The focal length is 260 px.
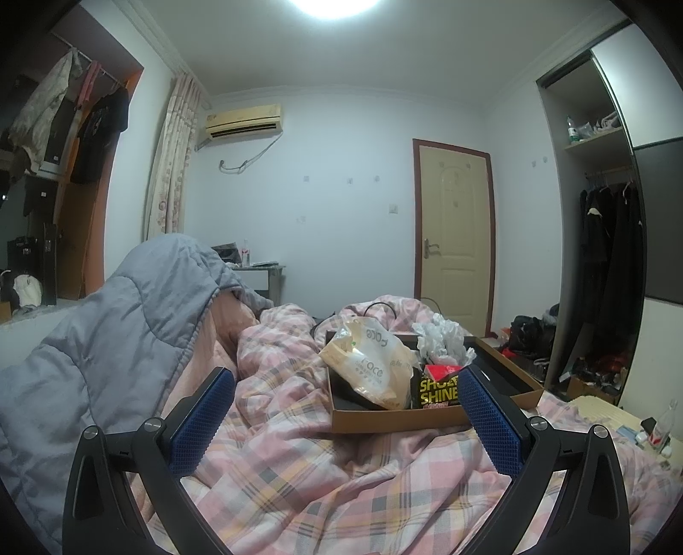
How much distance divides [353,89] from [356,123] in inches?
17.19

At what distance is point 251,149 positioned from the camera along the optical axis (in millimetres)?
2088

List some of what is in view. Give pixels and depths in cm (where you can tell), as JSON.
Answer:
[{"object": "pink plaid quilt", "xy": [325, 470], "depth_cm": 20.9}, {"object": "cardboard tray", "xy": [397, 421], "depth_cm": 24.8}, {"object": "grey padded quilt", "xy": [107, 342]}, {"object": "beige bag", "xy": [367, 367], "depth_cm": 31.2}]

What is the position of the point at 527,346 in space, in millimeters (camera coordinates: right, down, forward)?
(1030, 318, 1198)

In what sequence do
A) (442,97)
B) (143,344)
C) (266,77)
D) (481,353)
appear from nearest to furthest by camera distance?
(143,344), (481,353), (266,77), (442,97)

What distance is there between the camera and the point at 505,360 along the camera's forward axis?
1.255 feet

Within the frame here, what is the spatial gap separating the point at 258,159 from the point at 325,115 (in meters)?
0.77

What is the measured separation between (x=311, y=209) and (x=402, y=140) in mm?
1103

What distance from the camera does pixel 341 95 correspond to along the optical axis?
2.07 m

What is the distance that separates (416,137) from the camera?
2.16 m

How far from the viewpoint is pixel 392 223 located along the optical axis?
2247 millimetres

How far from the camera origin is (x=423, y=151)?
217.3 cm

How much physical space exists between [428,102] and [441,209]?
121.8 centimetres

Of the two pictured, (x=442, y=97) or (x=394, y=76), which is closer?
(x=394, y=76)

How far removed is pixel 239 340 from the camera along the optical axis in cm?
61.1

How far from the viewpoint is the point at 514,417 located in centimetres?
6.5

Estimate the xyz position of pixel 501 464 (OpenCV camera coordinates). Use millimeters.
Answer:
(51, 57, 61)

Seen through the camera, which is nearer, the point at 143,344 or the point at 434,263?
the point at 143,344
